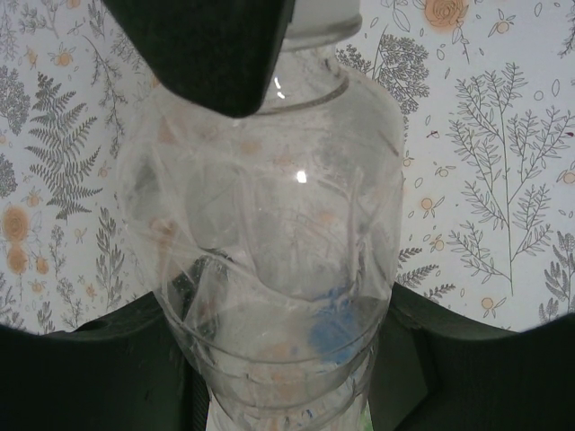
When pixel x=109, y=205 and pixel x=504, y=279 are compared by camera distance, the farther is pixel x=109, y=205.
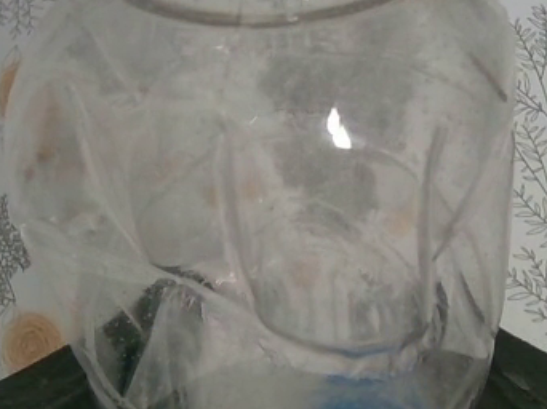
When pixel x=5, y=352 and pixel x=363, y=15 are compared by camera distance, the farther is pixel x=5, y=352.
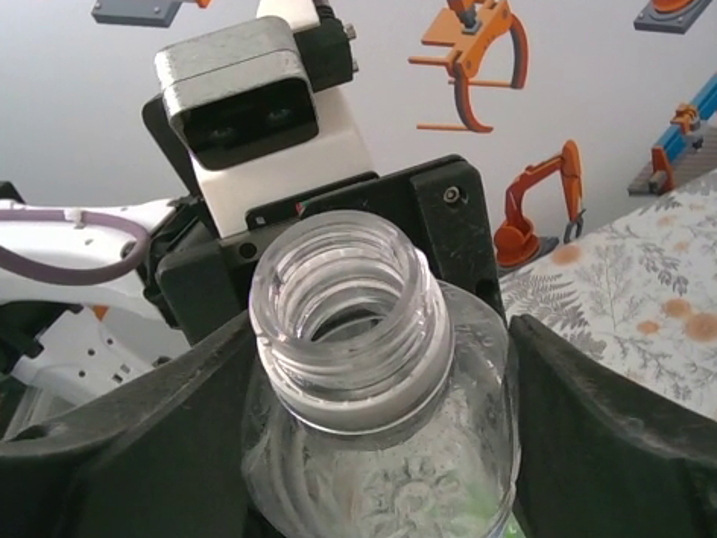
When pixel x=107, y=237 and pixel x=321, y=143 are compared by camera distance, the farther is pixel x=107, y=237.
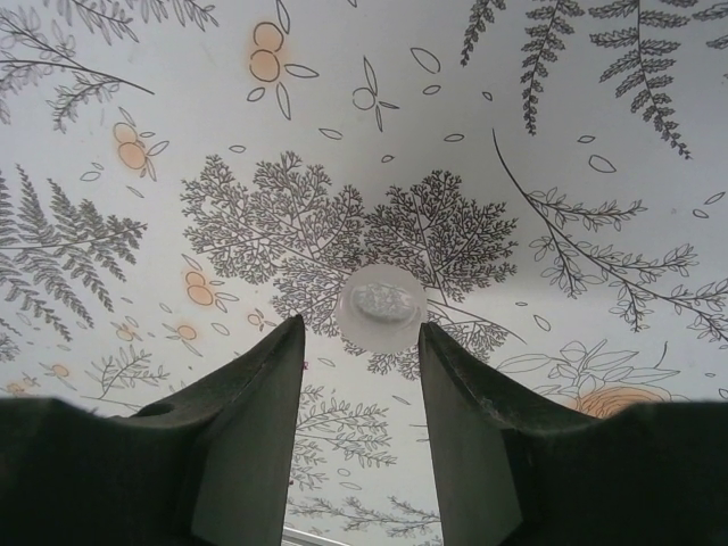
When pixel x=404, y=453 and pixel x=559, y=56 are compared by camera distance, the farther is pixel x=404, y=453.
